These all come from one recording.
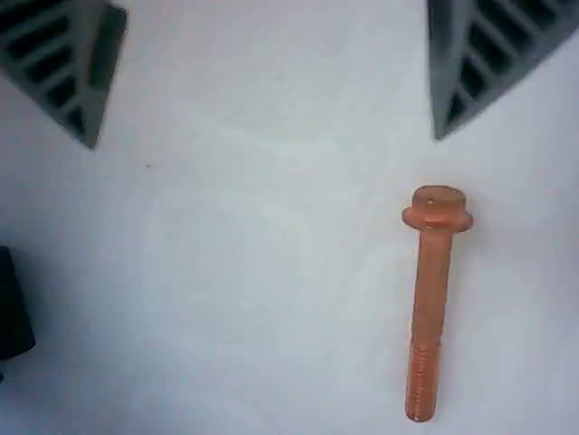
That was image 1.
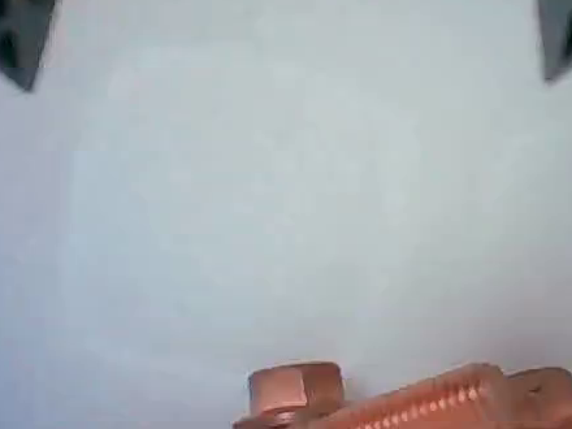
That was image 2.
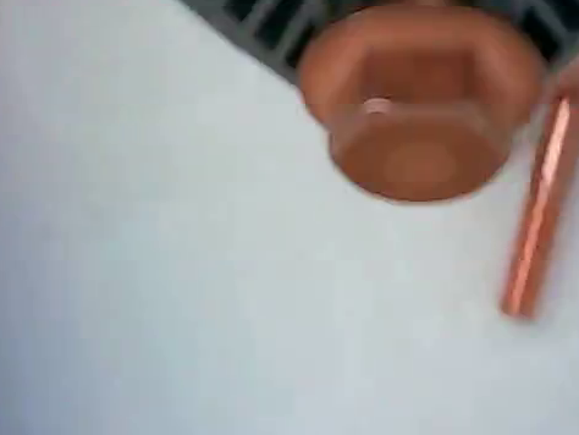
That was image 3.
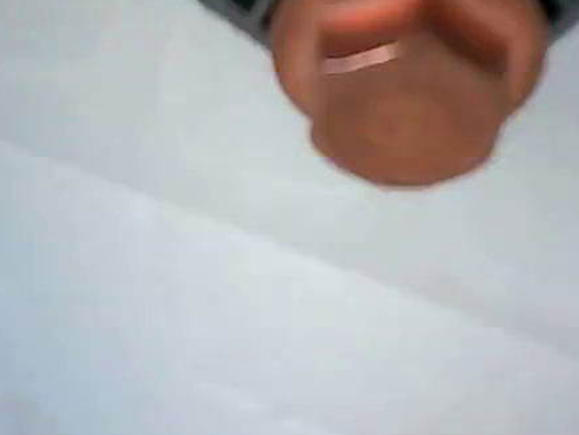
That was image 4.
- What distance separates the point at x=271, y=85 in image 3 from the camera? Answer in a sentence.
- The camera depth at the point at x=271, y=85 in image 3 is 10.6 inches.
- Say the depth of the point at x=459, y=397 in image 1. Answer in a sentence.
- The z-distance from the camera to the point at x=459, y=397 in image 1 is 8.5 inches.
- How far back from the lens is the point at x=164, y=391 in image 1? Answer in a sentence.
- The camera sees the point at x=164, y=391 in image 1 at a depth of 8.8 inches.
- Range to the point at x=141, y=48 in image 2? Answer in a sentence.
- Along the camera's viewing axis, the point at x=141, y=48 in image 2 is 8.6 inches out.
